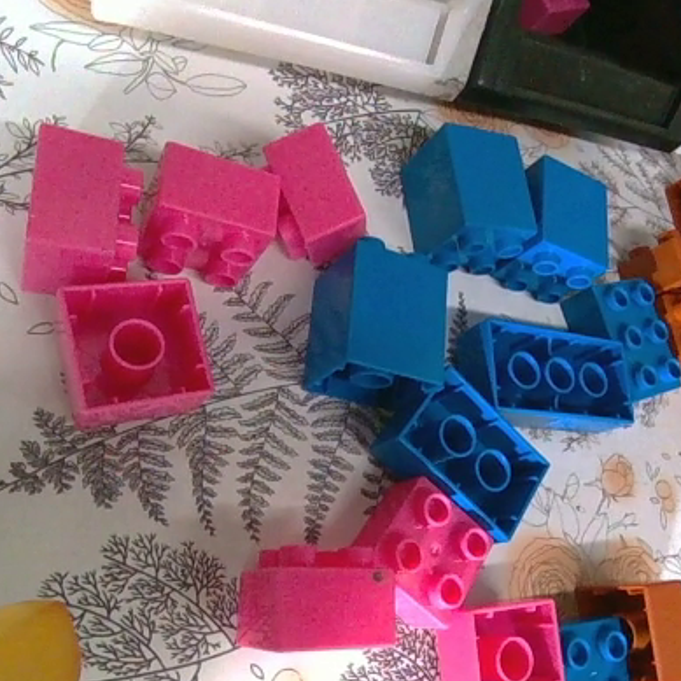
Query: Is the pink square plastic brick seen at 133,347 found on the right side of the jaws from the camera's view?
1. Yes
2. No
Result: 2.
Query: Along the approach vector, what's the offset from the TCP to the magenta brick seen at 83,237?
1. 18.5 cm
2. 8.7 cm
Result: 2.
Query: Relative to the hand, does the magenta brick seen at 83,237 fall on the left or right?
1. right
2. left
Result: 2.
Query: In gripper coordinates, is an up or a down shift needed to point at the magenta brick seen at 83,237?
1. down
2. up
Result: 2.
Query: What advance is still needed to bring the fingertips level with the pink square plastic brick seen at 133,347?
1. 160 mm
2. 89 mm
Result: 2.
